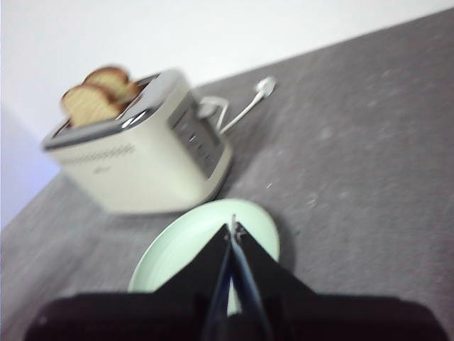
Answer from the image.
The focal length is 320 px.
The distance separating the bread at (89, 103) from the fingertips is 395 millimetres.
